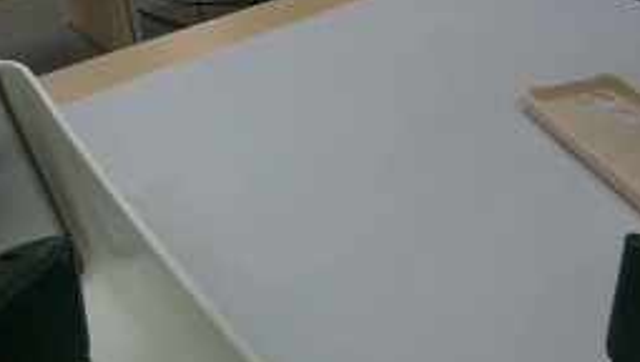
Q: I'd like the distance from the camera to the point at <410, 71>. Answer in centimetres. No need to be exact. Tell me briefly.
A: It's 44 centimetres away.
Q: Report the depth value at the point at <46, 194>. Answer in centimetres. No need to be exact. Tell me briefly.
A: I'd estimate 24 centimetres.
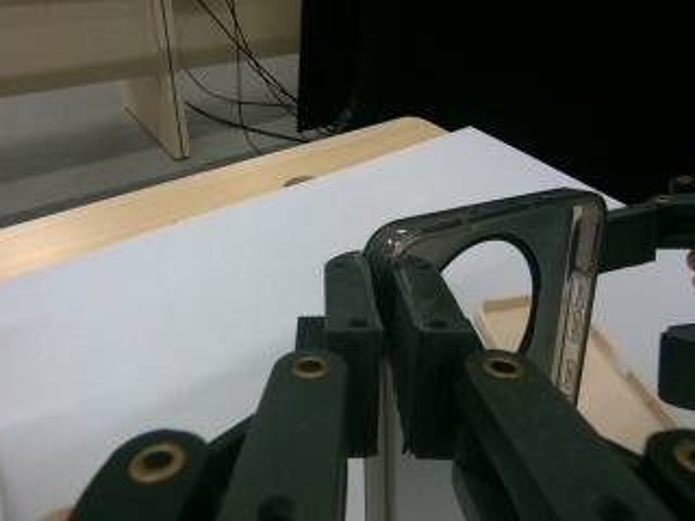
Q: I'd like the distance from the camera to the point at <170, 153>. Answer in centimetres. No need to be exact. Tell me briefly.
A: It's 180 centimetres away.
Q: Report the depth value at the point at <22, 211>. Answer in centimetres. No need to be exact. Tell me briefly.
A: I'd estimate 147 centimetres.
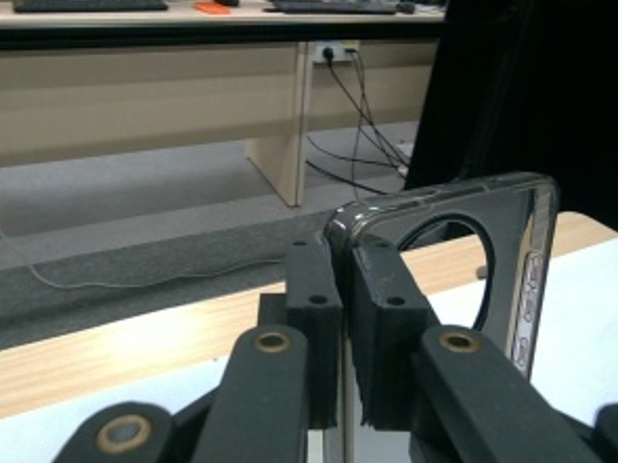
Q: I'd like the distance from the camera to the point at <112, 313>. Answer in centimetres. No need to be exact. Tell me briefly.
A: It's 137 centimetres away.
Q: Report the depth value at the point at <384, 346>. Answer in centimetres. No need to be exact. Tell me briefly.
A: I'd estimate 8 centimetres.
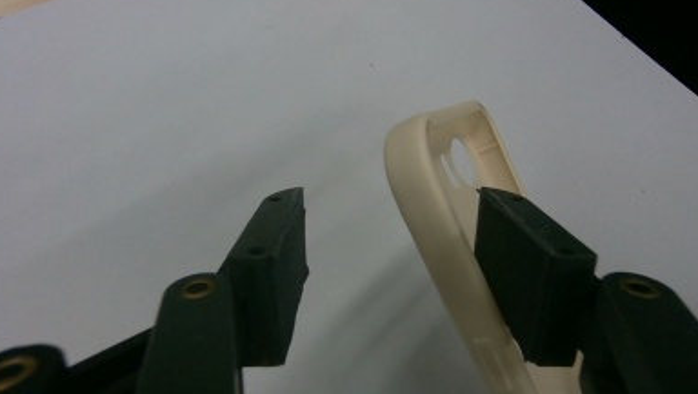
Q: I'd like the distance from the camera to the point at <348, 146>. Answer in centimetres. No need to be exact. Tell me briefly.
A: It's 25 centimetres away.
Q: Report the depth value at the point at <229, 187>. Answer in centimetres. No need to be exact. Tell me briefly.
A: I'd estimate 22 centimetres.
